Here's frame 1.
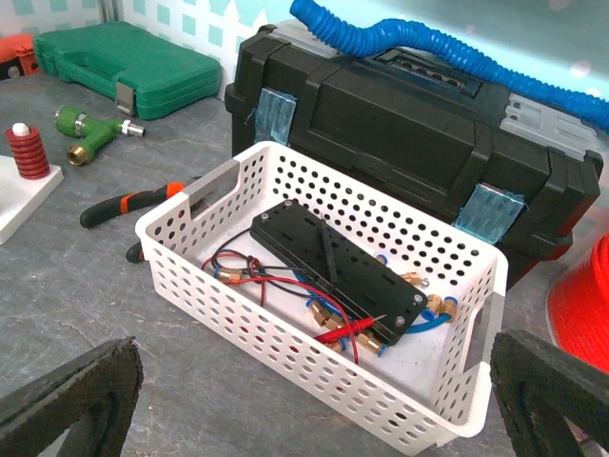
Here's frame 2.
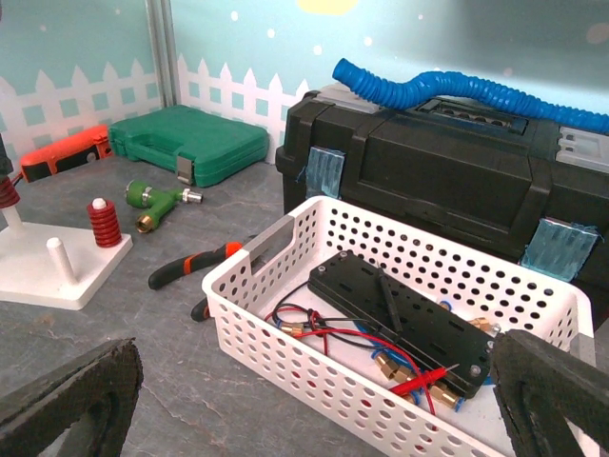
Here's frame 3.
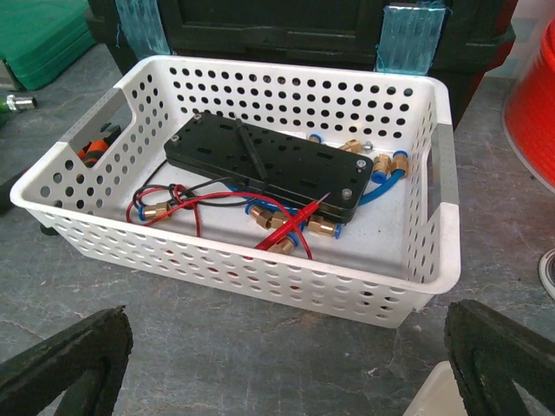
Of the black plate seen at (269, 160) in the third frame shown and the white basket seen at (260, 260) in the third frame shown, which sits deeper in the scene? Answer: the black plate
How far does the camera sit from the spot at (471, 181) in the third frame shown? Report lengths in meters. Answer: 0.324 m
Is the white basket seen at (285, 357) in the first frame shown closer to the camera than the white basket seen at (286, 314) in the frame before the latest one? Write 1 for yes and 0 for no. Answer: 1
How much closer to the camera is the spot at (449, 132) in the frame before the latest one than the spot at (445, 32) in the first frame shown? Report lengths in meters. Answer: 0.108 m
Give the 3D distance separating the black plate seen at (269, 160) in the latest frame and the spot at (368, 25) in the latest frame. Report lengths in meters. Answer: 0.139 m
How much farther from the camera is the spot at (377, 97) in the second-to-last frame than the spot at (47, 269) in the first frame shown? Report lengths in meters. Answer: 0.063 m
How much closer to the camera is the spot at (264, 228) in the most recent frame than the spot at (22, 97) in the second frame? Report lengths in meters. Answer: 0.288 m
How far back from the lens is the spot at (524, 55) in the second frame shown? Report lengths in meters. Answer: 0.473 m
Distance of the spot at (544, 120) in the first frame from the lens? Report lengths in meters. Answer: 0.387 m
